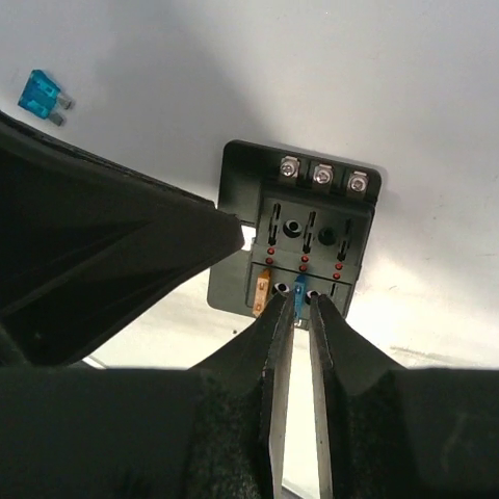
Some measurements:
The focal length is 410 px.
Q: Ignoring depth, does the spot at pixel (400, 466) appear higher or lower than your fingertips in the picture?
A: Lower
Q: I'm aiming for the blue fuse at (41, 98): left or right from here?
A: Left
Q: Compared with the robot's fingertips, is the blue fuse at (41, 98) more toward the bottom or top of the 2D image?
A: Top
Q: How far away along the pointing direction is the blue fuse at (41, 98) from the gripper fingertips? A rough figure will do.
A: 9 centimetres
